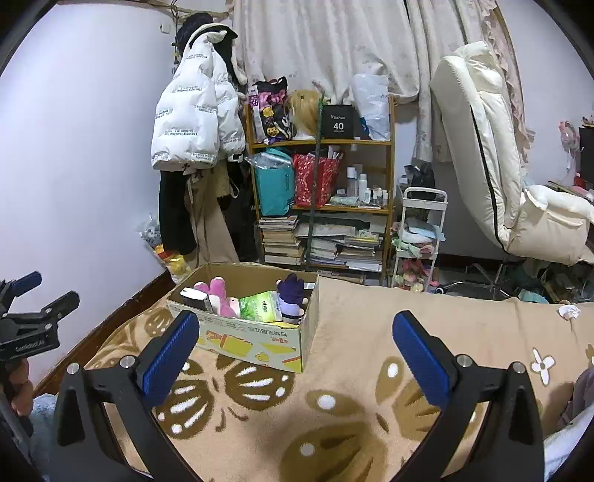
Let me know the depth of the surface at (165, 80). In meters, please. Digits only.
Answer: 0.975
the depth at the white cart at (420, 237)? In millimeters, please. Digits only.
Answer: 886
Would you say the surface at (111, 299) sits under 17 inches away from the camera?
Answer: no
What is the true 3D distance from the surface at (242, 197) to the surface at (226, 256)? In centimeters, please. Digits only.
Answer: 34.1
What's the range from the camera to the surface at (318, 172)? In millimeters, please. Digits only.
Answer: 1007
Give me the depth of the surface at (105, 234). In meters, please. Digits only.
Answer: 0.869
